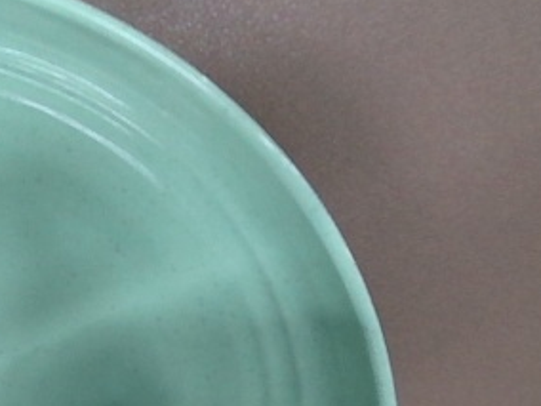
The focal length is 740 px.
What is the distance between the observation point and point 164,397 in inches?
6.02

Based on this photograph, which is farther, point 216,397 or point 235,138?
point 216,397

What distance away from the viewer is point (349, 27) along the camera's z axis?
0.149 metres

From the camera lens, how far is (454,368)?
16.9 centimetres

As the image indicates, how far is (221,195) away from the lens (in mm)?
139

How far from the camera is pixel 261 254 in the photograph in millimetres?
143

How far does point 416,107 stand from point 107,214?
0.065m

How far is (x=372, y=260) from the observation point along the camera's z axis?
0.160m

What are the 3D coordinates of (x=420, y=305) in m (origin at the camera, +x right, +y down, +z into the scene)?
(0.031, 0.022, 0.164)

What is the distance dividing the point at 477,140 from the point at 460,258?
25mm

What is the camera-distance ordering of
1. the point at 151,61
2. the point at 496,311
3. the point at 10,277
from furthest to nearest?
the point at 496,311, the point at 10,277, the point at 151,61

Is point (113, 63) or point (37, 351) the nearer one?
point (113, 63)

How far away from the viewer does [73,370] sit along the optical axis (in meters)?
0.148

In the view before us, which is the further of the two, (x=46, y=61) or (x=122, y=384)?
(x=122, y=384)

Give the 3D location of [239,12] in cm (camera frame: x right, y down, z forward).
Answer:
(-0.6, -3.7, 14.5)

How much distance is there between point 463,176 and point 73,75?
82mm

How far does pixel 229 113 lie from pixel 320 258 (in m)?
0.030

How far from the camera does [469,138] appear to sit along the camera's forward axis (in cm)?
15.9

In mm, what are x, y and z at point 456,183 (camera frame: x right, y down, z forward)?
(37, -4, 160)

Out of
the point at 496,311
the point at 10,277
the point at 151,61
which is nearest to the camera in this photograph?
the point at 151,61

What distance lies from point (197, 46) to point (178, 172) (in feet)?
0.083

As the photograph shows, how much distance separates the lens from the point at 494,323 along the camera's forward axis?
168 mm

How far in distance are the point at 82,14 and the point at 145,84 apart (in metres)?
0.017
